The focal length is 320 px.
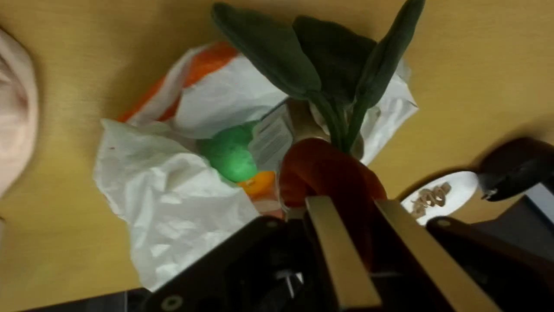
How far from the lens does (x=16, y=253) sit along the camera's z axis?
1.685ft

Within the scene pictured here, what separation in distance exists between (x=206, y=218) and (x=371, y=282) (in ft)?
0.882

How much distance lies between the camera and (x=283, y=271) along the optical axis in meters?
0.118

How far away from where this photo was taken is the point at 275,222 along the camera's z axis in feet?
0.388

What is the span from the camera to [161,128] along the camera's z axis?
32.1 centimetres

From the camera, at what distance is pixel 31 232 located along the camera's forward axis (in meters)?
0.486

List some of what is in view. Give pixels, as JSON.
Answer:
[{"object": "red toy", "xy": [320, 169]}]

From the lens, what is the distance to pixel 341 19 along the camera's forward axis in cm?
36.0

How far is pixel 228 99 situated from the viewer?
306mm

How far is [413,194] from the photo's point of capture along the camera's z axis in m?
0.712

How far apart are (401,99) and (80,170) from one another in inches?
16.85

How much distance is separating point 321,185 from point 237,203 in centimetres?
21.7

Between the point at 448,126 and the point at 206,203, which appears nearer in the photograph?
the point at 206,203

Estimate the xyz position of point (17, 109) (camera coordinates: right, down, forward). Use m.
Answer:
(-0.254, -0.046, 0.309)

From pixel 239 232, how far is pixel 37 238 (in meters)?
0.547

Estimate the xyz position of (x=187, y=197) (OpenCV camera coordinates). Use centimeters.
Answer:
(-9.1, 4.0, 31.6)

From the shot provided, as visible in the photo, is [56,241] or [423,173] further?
[423,173]

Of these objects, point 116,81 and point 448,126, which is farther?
point 448,126
